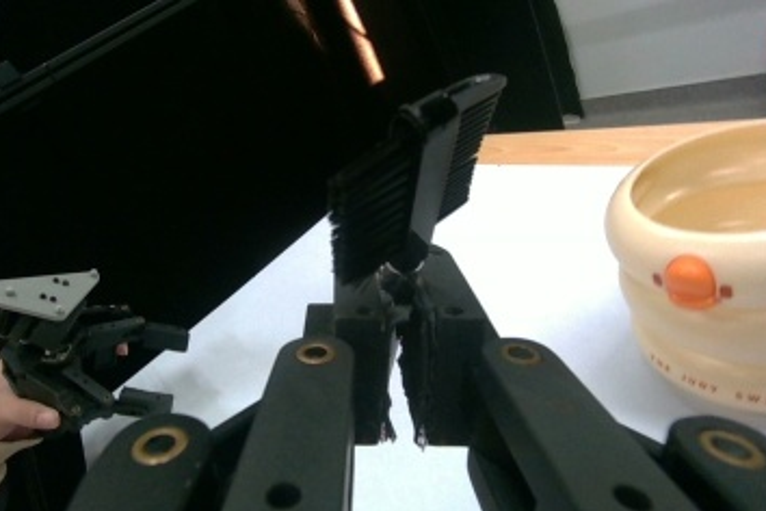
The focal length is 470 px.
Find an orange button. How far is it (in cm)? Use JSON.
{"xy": [691, 280], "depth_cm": 16.9}
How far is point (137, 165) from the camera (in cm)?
105.6
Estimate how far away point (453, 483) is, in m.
0.25
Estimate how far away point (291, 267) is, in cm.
54.9
